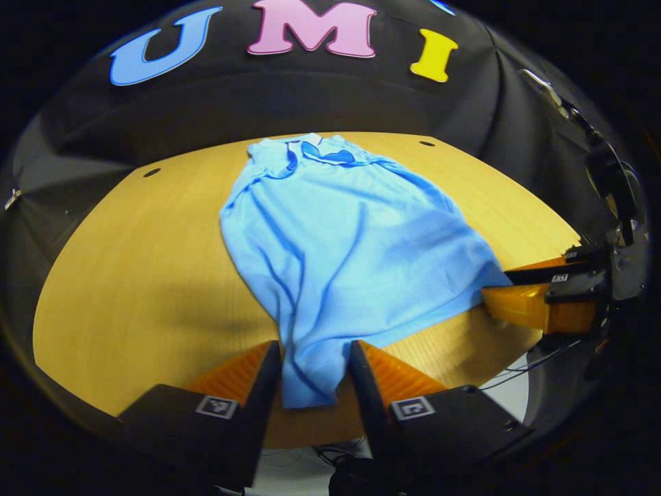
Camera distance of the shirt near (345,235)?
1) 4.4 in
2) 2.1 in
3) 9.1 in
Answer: 3
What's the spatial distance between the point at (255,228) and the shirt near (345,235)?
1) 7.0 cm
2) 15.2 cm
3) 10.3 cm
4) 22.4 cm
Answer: 3
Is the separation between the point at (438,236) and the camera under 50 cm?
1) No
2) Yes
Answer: 2
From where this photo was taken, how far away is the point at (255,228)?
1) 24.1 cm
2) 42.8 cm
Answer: 1
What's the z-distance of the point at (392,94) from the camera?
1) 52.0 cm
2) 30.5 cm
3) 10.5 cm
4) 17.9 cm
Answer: 1
